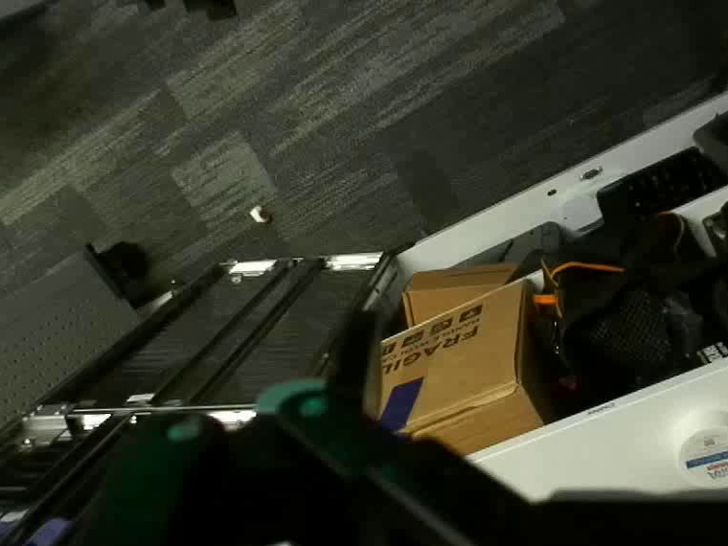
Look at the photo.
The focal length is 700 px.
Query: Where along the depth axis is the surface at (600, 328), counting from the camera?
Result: I'd estimate 757 millimeters.
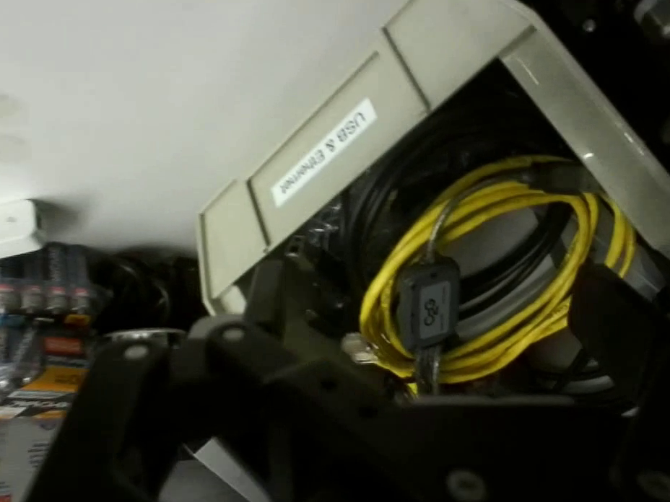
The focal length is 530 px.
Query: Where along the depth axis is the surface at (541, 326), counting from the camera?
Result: I'd estimate 314 millimeters.
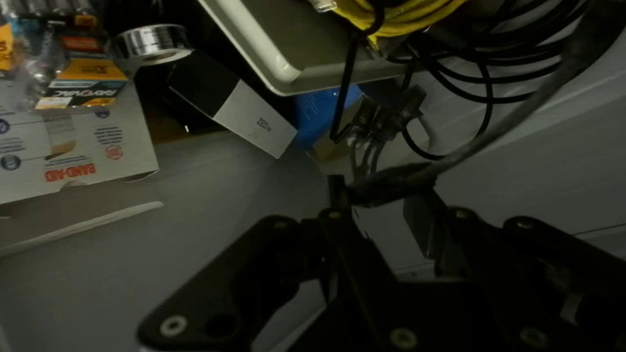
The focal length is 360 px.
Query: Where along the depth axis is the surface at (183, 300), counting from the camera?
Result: I'd estimate 84 millimeters.
